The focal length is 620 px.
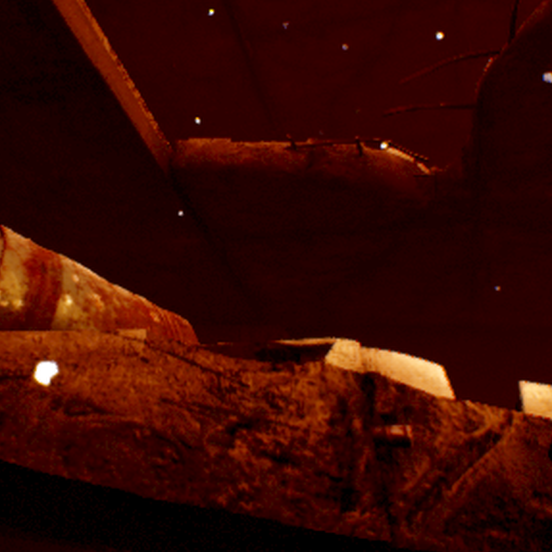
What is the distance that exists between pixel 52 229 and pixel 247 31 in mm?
3549

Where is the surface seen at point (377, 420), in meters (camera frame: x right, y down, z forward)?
(0.18, 0.27, 1.24)

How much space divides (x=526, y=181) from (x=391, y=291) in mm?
2254

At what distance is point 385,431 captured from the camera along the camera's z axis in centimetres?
121

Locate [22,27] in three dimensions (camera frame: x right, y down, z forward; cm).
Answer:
(-179, -175, 402)

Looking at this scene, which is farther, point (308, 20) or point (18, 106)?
point (308, 20)

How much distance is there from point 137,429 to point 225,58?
781 centimetres

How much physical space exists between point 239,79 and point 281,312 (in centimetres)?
329

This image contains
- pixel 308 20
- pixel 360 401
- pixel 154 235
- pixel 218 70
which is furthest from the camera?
pixel 218 70

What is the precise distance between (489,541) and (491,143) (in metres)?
4.22

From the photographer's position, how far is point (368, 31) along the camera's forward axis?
7727 mm

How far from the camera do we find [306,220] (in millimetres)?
6054

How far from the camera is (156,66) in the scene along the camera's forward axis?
8307 mm

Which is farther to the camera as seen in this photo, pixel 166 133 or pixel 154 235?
pixel 166 133

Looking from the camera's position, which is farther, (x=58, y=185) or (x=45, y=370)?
(x=58, y=185)

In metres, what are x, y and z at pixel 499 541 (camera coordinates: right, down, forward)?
(0.39, 0.48, 1.23)

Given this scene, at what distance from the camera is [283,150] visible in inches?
211

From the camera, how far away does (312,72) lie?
8.32 meters

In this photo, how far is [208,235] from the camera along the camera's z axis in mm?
6607

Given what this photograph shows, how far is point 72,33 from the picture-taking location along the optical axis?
160 inches

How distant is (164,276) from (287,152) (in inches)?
107

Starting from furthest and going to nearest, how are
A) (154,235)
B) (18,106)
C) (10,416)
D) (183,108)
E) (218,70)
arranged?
(183,108)
(218,70)
(154,235)
(18,106)
(10,416)

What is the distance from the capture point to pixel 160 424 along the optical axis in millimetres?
1062
